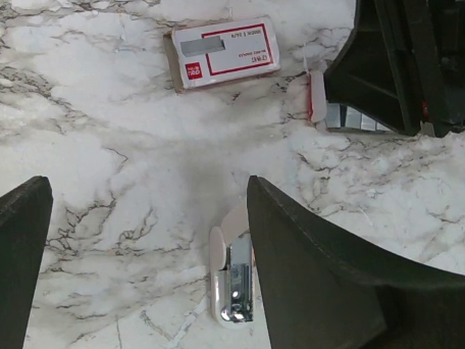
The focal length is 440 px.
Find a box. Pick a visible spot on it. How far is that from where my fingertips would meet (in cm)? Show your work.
Where the fingertips would meet: pixel (147, 186), depth ≈ 14.9 cm
Box: pixel (226, 51), depth ≈ 27.8 cm
Forward = object depth − fingertip depth = 27.8 − 14.9 = 12.9 cm
Right of the fingertips ≈ 4.3 cm
Down from the fingertips ≈ -6.9 cm
Total distance = √(forward² + right² + down²) = √(12.9² + 4.3² + (-6.9)²) = 15.2 cm
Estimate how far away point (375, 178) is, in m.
0.31
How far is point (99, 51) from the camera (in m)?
0.28
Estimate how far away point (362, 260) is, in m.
0.08
